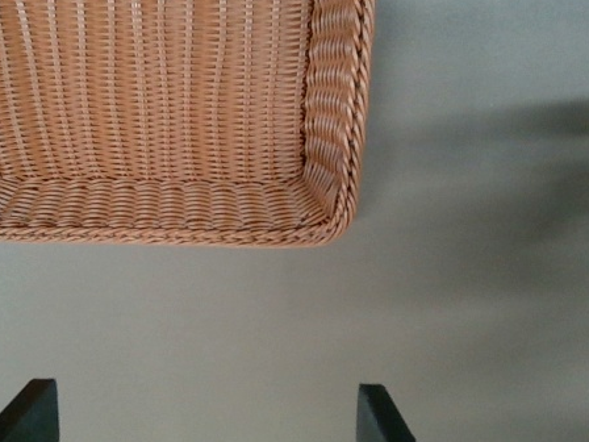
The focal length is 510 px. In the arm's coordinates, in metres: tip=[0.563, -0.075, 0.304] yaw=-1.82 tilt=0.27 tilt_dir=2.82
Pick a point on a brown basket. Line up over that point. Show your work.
Brown basket: pixel (118, 69)
Where the gripper would land: (234, 169)
Error right in the picture ~ -0.092 m
Error up in the picture ~ 0.087 m
Picture right, in the arm's axes = (cos(yaw), sin(yaw)) = (cos(-1.82), sin(-1.82)) = (-0.247, -0.969)
Picture up, in the arm's axes = (-sin(yaw), cos(yaw)) = (0.969, -0.247)
Move = error right * picture right + error up * picture up = -0.092 * (-0.247, -0.969) + 0.087 * (0.969, -0.247) = (0.107, 0.068) m
New position = tip + move = (0.563, -0.075) + (0.107, 0.068) = (0.670, -0.007) m
Length of the move = sqrt(0.107**2 + 0.068**2) = 0.127 m
Lined up to begin with (within 0.02 m)? 0.127 >= 0.02, so no
